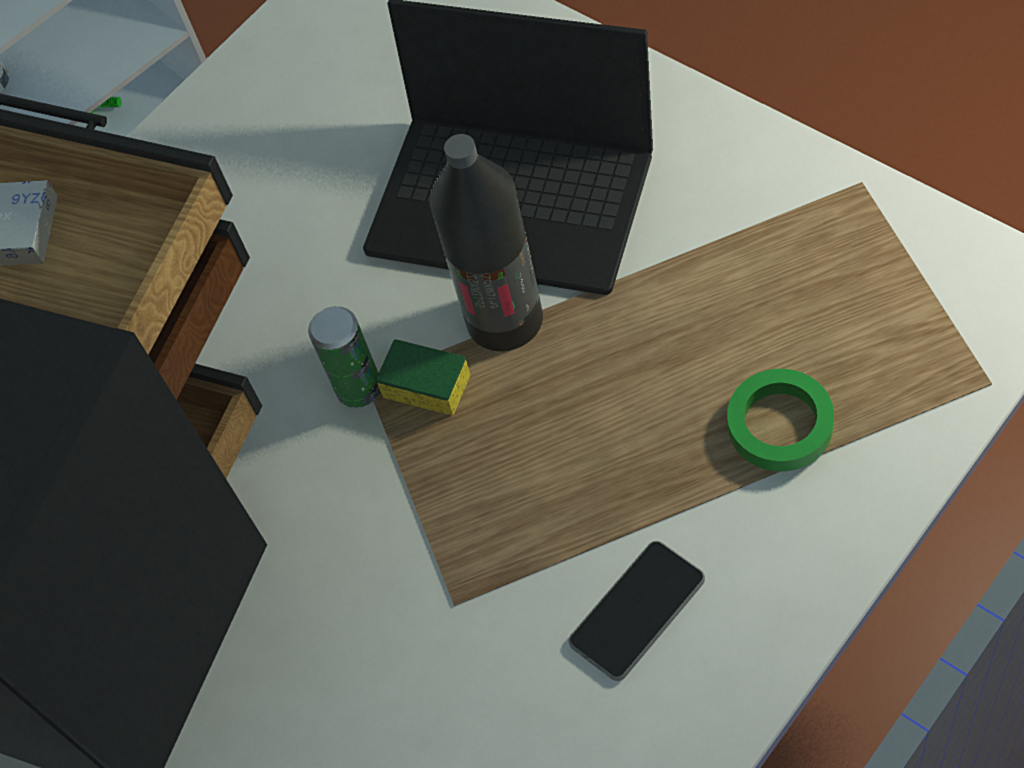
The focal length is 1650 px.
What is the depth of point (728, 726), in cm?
159.8
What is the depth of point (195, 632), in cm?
164.9
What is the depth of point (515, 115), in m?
1.956
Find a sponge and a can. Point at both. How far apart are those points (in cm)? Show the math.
Sponge: pixel (423, 377), depth ≈ 179.4 cm
Can: pixel (345, 356), depth ≈ 173.7 cm
Difference in the image plane ≈ 8.2 cm
Depth difference = 179.4 - 173.7 = 5.7 cm
Total distance = sqrt(difference in the image plane^2 + depth difference^2) = sqrt(8.2^2 + 5.7^2) = 10.0 cm
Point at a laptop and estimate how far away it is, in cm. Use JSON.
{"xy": [528, 124], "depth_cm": 196.2}
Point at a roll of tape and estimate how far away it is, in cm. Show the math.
Pixel: (787, 386)
Edges: (727, 420), (833, 420)
Size in pixels = 833 - 727 = 106 px
Physical size ≈ 10.9 cm
Depth = focal length * physical size / size in pixels = 1650 * 10.9 / 106 = 169.7 cm
